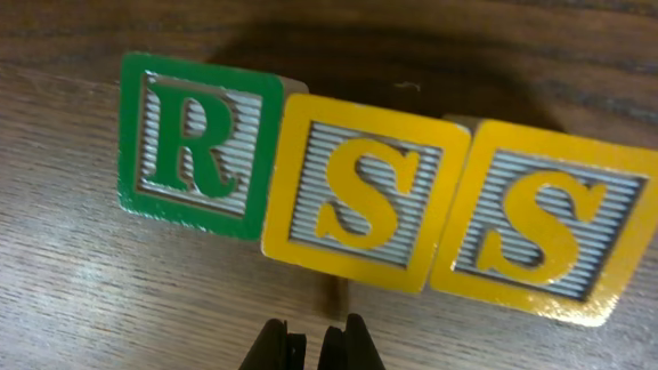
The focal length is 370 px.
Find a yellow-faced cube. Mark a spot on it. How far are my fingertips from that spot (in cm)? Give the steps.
Where the fingertips would meet: pixel (288, 340), depth ≈ 9.5 cm
Yellow-faced cube: pixel (370, 160), depth ≈ 6.4 cm
Ahead = object depth − fingertip depth = 6.4 − 9.5 = -3.1 cm
Right of the fingertips ≈ 1.4 cm
Down from the fingertips ≈ -4.2 cm
Distance = √(ahead² + right² + down²) = √((-3.1)² + 1.4² + (-4.2)²) = 5.4 cm
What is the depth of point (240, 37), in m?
0.091
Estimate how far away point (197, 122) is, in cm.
6.8
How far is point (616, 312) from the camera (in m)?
0.092
